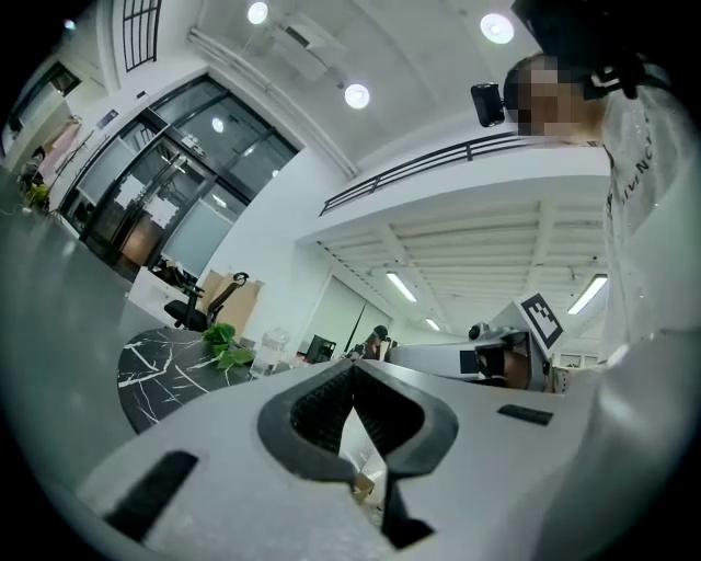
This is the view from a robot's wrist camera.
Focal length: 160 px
Q1. Which object, point (265, 140) or point (347, 217), has more distance to the camera?
(A) point (265, 140)
(B) point (347, 217)
A1. A

Q2. What depth would a depth sensor at the camera report for point (320, 346)?
(A) 5.8 metres
(B) 8.6 metres
(C) 12.7 metres
(D) 3.9 metres
A2. D

Q3. How far from point (320, 346) is point (375, 344)?
(A) 1.1 metres
(B) 2.3 metres
(C) 3.3 metres
(D) 1.6 metres
A3. B

Q4. Point (265, 140) is how far from point (475, 187)?
(A) 4.5 metres
(B) 14.1 metres
(C) 8.0 metres
A4. A

